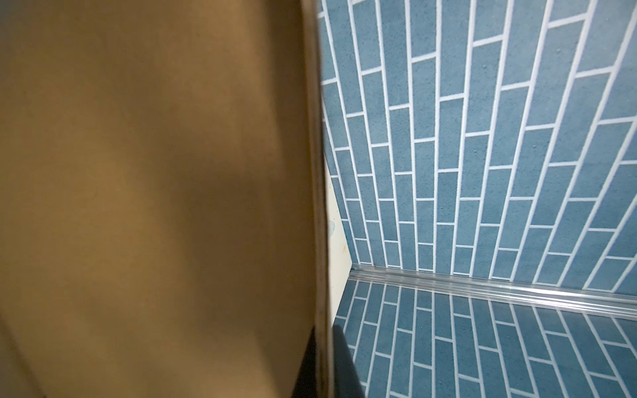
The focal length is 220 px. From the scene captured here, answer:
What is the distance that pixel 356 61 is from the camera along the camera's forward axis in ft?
1.276

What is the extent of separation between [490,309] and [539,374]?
5.22 inches

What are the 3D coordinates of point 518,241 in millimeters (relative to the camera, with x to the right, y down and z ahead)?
(410, 64, 473)

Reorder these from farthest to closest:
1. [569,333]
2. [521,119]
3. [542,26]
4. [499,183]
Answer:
[569,333]
[499,183]
[521,119]
[542,26]

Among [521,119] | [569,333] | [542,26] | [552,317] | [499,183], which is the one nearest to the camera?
[542,26]

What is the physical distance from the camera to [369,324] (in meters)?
0.575

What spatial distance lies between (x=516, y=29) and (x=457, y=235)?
0.360 metres

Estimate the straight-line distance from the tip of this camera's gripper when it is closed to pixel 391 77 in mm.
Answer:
406

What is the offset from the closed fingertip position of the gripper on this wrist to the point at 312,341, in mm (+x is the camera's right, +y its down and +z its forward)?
(-3, -4, -11)

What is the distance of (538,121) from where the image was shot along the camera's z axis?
0.347 meters

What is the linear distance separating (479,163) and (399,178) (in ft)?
0.466

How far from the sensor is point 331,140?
0.491 metres

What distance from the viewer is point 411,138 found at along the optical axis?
0.429m

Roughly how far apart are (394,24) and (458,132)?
0.195 meters

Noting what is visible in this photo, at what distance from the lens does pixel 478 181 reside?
0.430m

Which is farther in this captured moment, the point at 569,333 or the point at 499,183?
the point at 569,333

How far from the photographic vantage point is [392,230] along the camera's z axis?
0.573 metres

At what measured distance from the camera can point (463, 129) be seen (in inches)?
15.34

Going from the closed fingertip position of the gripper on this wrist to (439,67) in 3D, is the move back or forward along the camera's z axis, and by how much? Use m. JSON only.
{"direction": "forward", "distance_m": 0.258}

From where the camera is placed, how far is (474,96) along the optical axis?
357 mm

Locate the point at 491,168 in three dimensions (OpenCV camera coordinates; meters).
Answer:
(0.304, -0.069, 0.409)

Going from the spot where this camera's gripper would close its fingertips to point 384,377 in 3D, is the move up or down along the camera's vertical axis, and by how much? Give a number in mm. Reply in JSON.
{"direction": "down", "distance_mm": 285}

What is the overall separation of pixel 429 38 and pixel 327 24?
164 mm

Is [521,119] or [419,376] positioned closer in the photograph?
[521,119]

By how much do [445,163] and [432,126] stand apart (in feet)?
0.241

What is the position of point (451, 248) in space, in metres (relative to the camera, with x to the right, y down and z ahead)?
(0.307, 0.089, 0.541)

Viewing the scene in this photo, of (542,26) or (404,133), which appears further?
(404,133)
